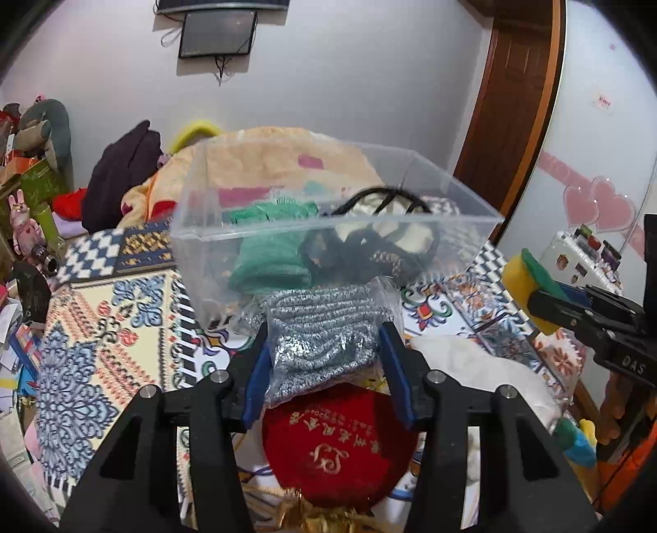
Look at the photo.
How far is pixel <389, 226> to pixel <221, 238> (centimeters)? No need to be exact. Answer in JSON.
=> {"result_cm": 9}
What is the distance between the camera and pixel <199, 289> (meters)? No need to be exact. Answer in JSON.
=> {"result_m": 0.13}
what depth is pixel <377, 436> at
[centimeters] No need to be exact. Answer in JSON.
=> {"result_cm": 10}
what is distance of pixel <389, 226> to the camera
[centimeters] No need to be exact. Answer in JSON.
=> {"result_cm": 15}
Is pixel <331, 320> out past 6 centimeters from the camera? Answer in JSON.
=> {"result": true}
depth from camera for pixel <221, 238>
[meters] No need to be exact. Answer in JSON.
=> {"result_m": 0.11}
